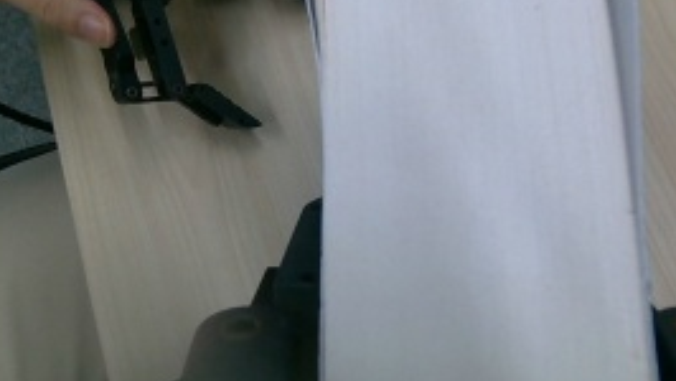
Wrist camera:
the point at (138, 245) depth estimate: 0.313m
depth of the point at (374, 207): 0.076m
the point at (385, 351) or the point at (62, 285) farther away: the point at (62, 285)
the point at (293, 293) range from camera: 0.086m
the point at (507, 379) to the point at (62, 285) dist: 0.397m
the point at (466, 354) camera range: 0.069m
